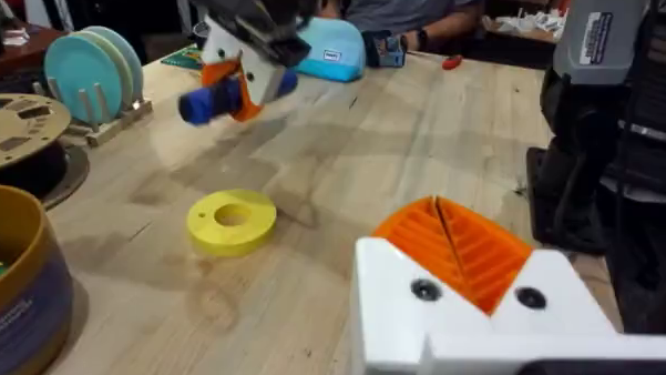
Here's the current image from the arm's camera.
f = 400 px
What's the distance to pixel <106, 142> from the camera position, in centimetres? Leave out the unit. 55.0
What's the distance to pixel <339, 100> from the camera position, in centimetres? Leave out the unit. 69.9
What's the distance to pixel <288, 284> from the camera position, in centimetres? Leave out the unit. 36.4
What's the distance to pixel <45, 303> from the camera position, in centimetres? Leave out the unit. 26.8
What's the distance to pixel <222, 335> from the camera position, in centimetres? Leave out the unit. 31.9
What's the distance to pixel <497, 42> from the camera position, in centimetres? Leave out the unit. 163.5
